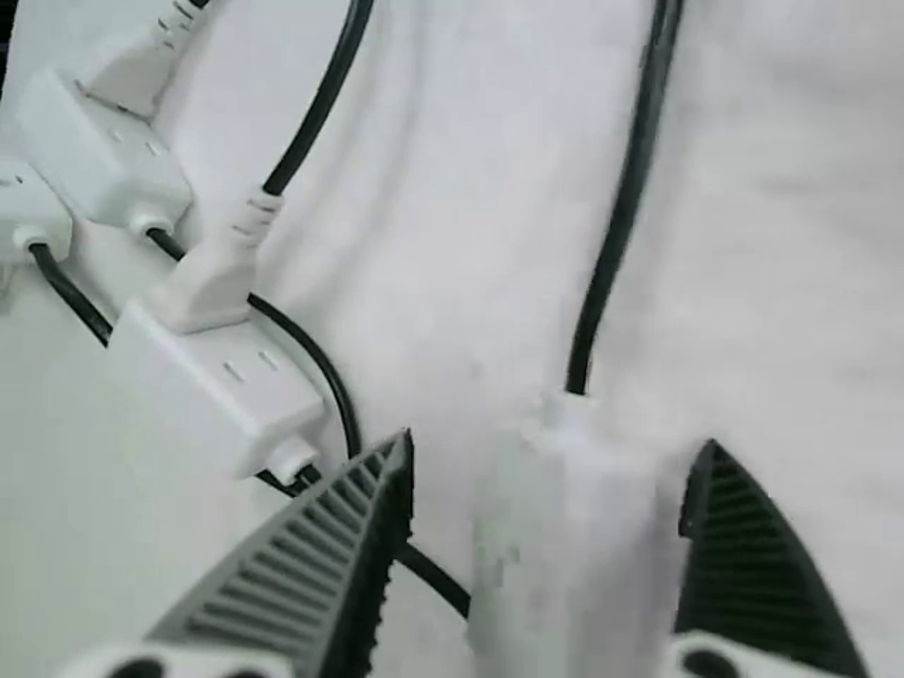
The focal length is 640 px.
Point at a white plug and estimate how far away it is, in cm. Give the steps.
Location: (221, 387)
Opposite edges: (127, 307), (310, 463)
Size in pixels = √((310 - 127)² + (463 - 307)²) = 240 px
Real size ≈ 6.3 cm
Depth = focal length · real size / size in pixels = 640 · 6.3 / 240 = 16.8 cm
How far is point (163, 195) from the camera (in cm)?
19.1
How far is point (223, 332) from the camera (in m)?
0.172
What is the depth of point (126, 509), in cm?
23.5
